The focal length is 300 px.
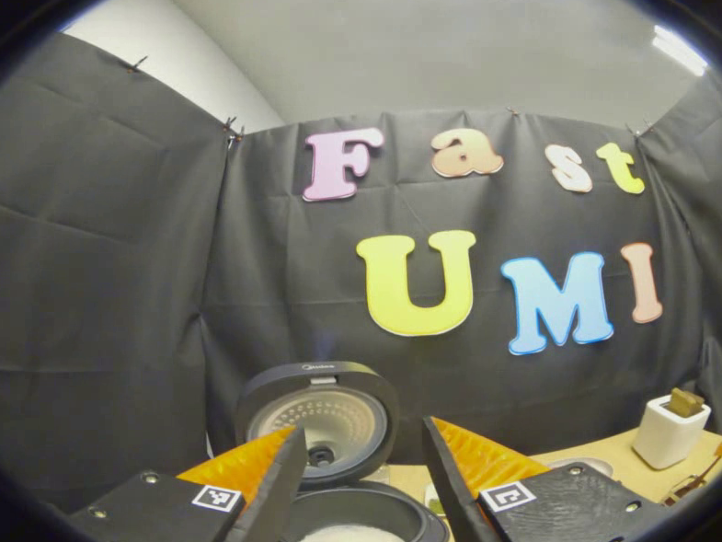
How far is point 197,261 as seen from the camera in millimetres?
978

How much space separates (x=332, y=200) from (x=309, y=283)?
371 mm

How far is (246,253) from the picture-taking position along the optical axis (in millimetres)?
1026

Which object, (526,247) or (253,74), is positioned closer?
(526,247)

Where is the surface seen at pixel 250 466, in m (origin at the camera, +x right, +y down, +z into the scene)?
(-0.051, 0.100, 0.099)

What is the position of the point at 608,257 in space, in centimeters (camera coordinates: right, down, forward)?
(90.1, -6.5, 79.1)

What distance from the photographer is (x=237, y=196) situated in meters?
1.128

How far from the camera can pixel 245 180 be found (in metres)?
1.165

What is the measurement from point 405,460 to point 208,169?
1.503 meters

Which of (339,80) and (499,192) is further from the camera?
(339,80)

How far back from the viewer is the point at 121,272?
673 millimetres

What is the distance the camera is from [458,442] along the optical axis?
0.121m

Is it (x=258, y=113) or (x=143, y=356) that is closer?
(x=143, y=356)

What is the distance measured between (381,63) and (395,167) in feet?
8.167

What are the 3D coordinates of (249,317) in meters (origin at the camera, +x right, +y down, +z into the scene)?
(-0.381, 0.180, 0.941)

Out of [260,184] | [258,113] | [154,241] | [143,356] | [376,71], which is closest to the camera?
[143,356]

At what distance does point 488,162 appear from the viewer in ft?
3.282

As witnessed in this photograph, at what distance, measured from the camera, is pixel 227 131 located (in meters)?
1.286

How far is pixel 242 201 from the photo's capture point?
44.11 inches

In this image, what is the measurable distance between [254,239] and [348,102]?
3.035 meters

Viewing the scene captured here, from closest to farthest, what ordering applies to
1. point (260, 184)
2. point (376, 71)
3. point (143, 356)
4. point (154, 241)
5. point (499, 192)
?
1. point (143, 356)
2. point (154, 241)
3. point (499, 192)
4. point (260, 184)
5. point (376, 71)

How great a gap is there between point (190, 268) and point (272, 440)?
1.004 metres

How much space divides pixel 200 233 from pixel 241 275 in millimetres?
271
